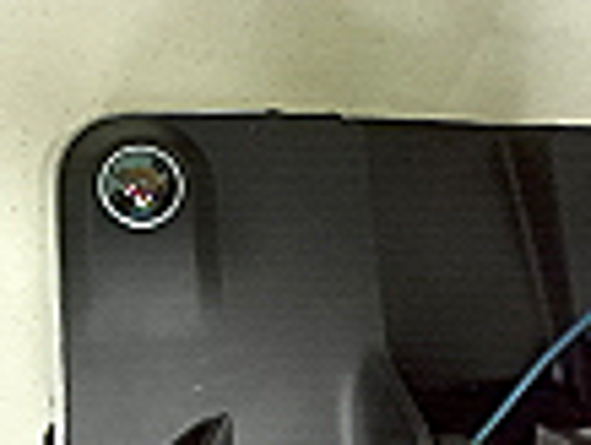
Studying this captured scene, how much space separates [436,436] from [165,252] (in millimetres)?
227

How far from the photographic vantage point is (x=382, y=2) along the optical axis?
2.400ft

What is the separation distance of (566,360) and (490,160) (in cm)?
19.8

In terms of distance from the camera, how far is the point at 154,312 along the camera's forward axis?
32.6 centimetres

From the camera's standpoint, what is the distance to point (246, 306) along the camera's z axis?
1.125ft

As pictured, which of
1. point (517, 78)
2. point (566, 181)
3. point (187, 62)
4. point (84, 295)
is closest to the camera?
point (84, 295)

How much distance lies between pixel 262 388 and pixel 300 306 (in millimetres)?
61

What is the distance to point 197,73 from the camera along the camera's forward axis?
0.633 metres

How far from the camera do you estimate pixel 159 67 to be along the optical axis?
616 mm

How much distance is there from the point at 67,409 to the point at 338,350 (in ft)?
0.591

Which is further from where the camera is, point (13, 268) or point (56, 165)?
point (13, 268)

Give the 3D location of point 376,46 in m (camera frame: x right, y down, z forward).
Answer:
(0.120, -0.259, 0.726)

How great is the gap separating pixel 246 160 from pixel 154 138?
2.56 inches

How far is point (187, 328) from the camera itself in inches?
13.01

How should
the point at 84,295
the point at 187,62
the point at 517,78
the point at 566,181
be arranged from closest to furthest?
the point at 84,295 → the point at 566,181 → the point at 187,62 → the point at 517,78

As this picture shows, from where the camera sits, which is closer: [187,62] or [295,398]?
[295,398]

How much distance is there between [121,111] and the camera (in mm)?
599

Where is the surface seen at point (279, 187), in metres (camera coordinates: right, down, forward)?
(-0.012, -0.026, 0.360)

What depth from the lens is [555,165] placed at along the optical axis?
1.484 ft

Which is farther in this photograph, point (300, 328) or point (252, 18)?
point (252, 18)

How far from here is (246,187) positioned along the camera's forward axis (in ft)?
1.158

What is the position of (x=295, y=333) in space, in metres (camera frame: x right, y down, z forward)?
(0.000, 0.079, 0.348)

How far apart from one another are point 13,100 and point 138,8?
0.601ft
